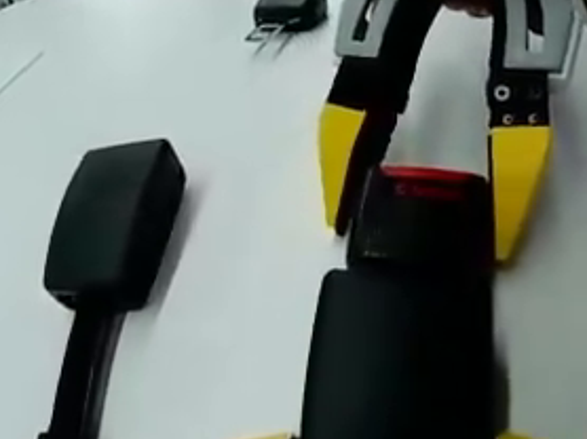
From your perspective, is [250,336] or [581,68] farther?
[581,68]

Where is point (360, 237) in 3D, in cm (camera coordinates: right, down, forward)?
(2.2, 0.6, 14.7)

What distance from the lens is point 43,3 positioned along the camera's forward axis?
0.693 metres

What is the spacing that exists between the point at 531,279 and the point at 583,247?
3.0 cm

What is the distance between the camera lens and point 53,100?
0.333 metres

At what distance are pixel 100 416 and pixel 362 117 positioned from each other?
15.0cm

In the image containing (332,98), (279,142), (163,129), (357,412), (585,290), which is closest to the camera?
(357,412)

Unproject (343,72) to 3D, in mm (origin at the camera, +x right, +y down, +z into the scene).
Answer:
(19, -60, 175)

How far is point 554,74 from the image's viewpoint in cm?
13.6

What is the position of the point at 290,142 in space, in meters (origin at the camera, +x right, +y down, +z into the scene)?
(-0.002, -0.039, 0.228)

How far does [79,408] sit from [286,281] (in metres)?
0.095

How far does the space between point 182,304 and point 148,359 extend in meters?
0.026

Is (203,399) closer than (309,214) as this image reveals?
Yes

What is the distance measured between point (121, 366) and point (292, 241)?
0.280 ft

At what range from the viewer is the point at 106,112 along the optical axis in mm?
293

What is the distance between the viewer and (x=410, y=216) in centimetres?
14.4

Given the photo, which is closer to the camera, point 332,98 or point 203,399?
point 203,399

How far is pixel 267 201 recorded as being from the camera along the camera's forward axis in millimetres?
201

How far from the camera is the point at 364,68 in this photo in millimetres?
170

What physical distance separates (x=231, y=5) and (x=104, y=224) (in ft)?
1.017

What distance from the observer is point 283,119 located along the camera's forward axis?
243 mm

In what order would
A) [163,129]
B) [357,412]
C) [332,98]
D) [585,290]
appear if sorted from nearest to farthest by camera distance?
[357,412] → [585,290] → [332,98] → [163,129]

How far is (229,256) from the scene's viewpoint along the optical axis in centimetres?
18.3
